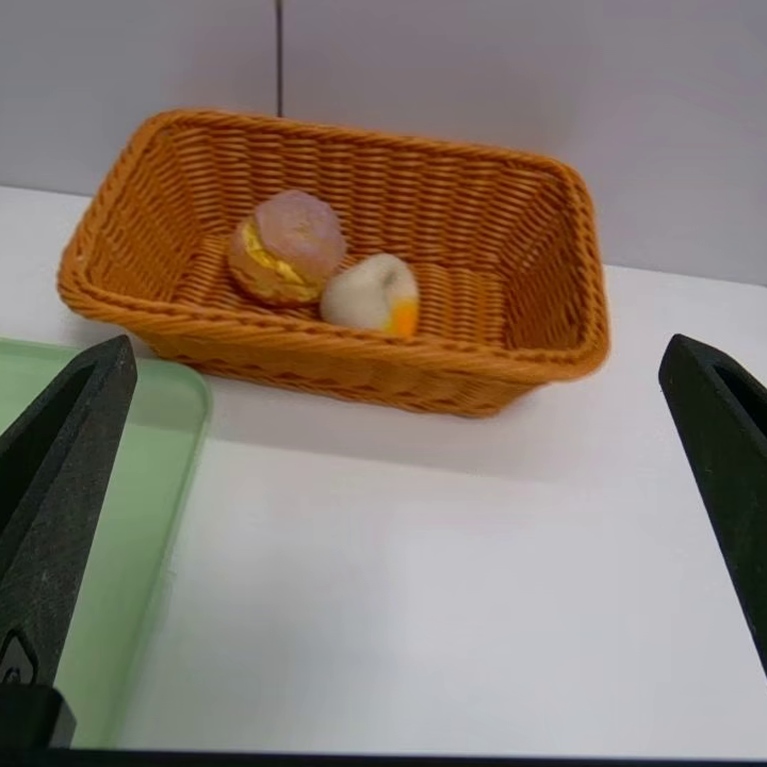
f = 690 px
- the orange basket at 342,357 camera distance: 34.8 centimeters
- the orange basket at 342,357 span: 29.5 centimeters
